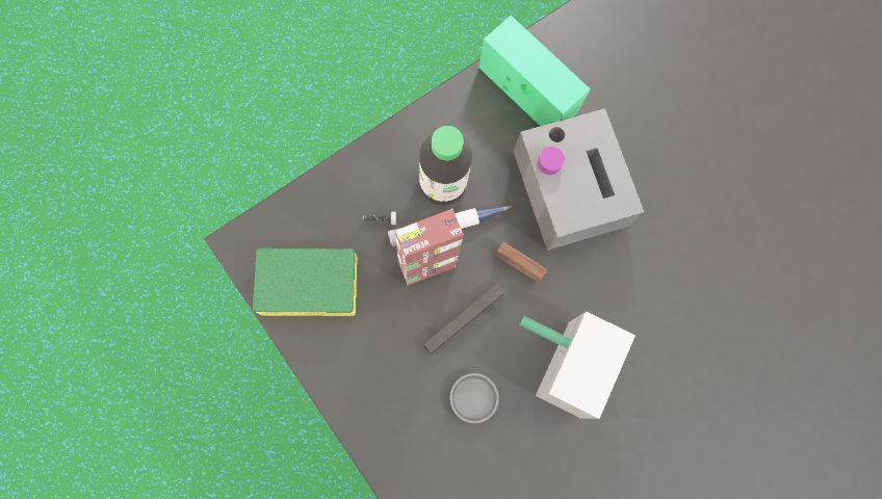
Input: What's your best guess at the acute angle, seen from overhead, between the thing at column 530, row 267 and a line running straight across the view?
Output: approximately 33 degrees
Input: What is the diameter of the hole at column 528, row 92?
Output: approximately 1 inch
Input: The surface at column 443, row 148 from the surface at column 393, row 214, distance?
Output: approximately 5 inches
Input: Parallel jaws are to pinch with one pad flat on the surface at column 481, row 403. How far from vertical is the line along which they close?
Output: approximately 0 degrees
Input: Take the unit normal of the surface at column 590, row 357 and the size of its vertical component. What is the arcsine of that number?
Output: approximately 90 degrees
